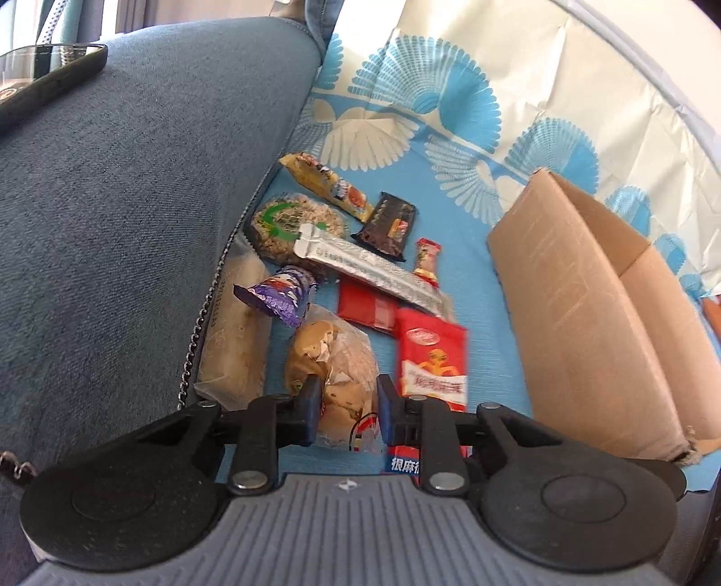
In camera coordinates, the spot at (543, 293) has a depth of 30 cm.
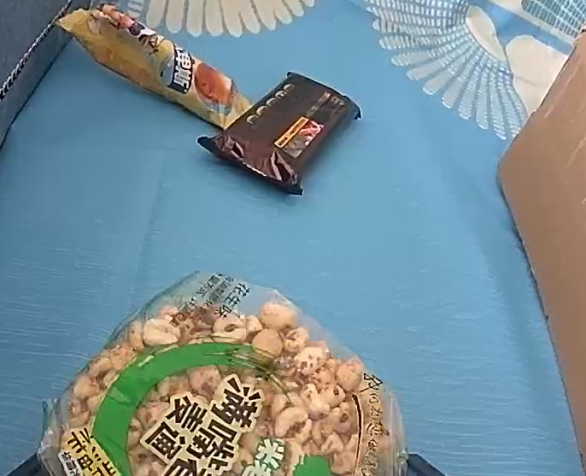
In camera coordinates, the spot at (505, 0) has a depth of 51 cm.
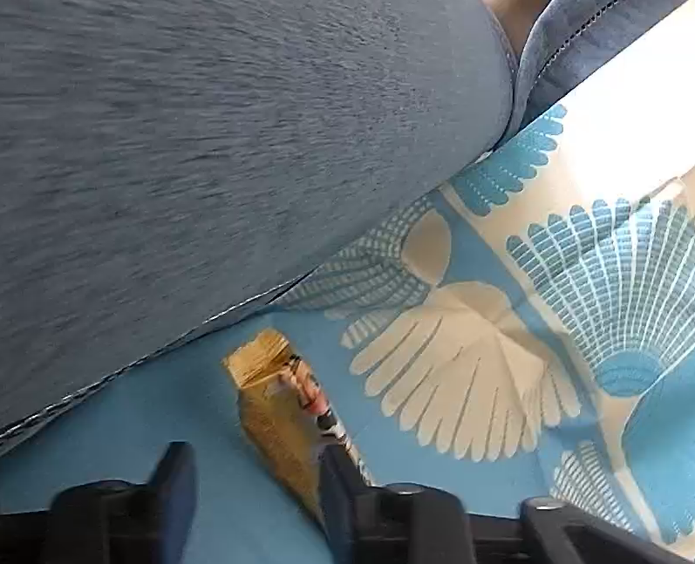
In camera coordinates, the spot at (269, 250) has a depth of 14 cm.
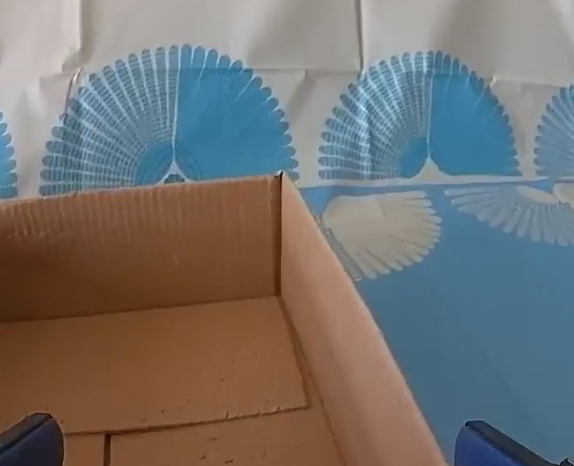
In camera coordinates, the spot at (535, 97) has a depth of 74 cm.
